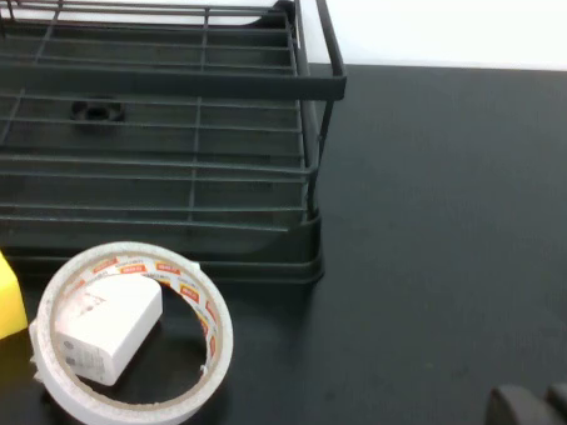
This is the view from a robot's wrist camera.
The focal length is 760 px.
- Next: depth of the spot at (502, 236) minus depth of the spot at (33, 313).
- by 4 in
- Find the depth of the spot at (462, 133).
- That's 23 in.
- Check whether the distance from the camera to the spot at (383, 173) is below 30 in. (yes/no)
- yes
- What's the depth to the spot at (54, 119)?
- It's roughly 21 in from the lens.
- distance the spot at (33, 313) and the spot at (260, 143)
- Estimated: 8 in.
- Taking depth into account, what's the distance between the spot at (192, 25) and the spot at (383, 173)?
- Somewhere around 9 in.
